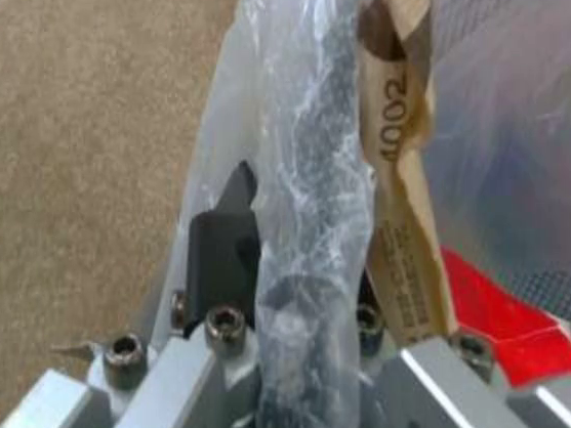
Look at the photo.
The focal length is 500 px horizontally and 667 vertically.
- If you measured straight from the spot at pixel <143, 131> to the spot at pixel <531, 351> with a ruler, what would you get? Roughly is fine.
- ~35 centimetres
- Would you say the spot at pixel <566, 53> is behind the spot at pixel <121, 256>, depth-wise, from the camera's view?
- No
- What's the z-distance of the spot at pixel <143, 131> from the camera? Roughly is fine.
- ~45 centimetres
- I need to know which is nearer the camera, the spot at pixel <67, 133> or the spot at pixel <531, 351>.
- The spot at pixel <531, 351>
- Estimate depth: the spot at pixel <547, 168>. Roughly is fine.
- ~21 centimetres
